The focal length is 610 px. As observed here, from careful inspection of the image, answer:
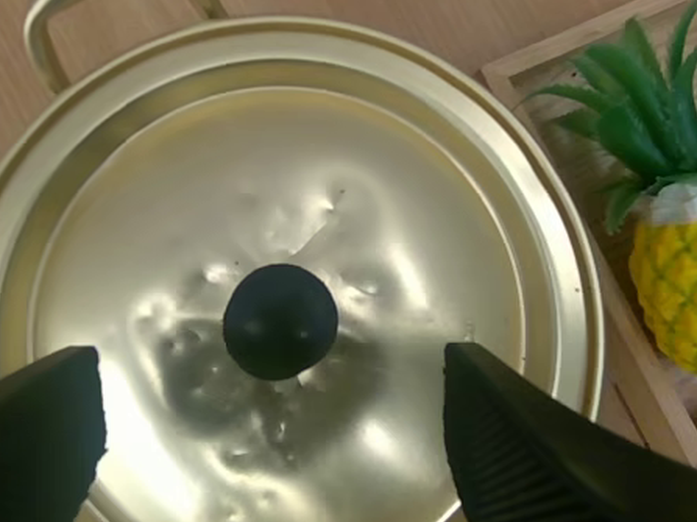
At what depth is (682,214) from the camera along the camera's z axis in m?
0.19

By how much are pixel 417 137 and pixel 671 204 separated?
0.290ft

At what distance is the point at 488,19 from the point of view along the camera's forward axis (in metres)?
0.25

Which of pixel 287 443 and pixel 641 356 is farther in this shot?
pixel 641 356

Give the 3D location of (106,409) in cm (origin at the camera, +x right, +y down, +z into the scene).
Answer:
(-6.3, 3.8, 15.9)

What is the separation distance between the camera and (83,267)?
16.3 cm

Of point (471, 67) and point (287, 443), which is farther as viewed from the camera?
point (471, 67)

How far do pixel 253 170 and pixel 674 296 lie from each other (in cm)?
13.8

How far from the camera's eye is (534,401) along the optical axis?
88mm

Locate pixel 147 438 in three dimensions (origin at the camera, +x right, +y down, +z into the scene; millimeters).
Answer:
(-52, 45, 158)

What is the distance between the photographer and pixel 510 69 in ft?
0.74

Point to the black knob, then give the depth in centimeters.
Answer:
(279, 323), 14.4 centimeters

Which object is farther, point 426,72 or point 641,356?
point 641,356

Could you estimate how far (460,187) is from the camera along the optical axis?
170 mm

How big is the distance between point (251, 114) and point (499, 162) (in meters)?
0.07

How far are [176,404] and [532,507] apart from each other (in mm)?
105

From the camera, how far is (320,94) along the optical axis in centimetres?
17.2

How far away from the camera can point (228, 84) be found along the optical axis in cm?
16.9
